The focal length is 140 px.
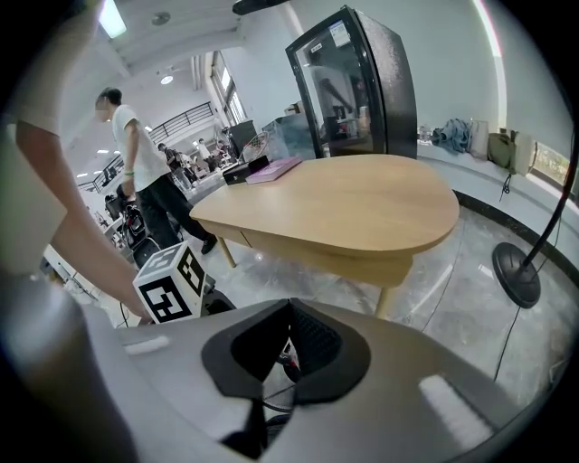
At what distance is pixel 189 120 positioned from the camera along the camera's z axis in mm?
4181

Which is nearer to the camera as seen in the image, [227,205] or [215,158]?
[227,205]

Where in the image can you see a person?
(136, 172)

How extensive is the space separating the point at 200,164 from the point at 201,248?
562.0 cm

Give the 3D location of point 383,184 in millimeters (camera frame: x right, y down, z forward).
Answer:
(201, -104, 255)

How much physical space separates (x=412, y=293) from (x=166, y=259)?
0.74 metres

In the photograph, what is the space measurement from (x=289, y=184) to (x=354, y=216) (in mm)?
260

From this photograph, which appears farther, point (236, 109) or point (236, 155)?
point (236, 109)

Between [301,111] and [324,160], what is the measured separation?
1.48m

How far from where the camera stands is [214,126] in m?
4.75

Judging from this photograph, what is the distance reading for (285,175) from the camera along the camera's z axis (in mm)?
507

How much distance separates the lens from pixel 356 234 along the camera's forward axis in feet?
0.57

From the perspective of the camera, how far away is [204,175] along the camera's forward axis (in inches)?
187.19

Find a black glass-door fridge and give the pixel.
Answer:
[354, 81]

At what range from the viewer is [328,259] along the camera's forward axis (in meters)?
0.22

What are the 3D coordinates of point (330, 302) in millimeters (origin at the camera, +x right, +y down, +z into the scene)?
(171, 297, 526)

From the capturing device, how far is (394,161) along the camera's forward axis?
0.34m

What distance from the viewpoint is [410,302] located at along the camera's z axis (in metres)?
0.40

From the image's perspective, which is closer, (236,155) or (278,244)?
(278,244)

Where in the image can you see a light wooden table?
(362,203)
